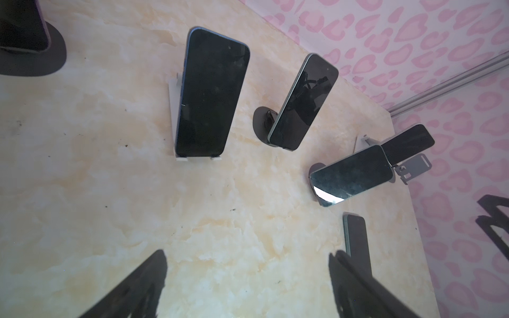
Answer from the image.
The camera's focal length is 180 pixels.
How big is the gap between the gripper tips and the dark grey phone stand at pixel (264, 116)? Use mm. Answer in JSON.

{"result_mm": 309}

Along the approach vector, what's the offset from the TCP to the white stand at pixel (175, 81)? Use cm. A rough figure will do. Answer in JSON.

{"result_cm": 25}

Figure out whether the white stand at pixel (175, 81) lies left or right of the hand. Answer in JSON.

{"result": "left"}

